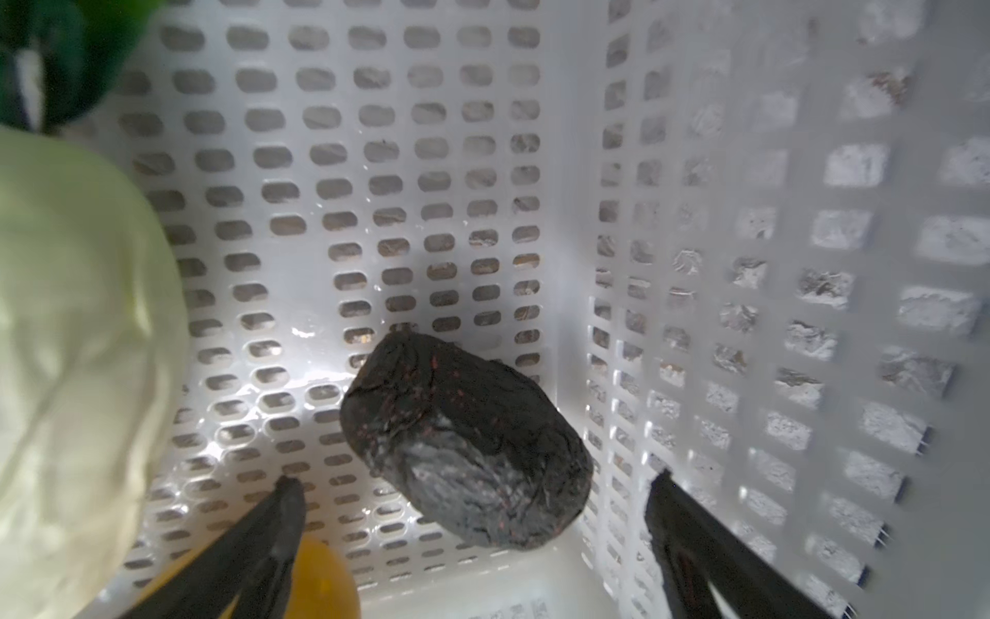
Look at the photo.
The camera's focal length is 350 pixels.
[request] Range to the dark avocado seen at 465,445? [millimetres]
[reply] 99 mm
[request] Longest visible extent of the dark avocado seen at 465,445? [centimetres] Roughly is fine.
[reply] 8 cm
